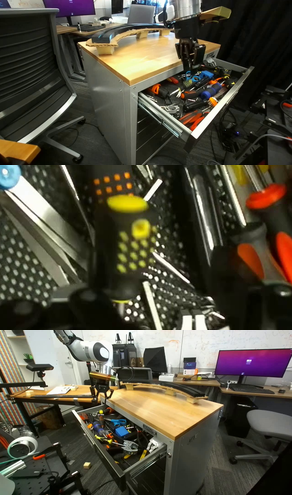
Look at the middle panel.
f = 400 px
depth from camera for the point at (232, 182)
13.4 in.
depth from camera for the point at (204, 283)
14.5 in.
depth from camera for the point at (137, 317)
14.2 in.
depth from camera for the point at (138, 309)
14.2 in.
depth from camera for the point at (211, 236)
13.6 in.
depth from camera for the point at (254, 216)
13.6 in.
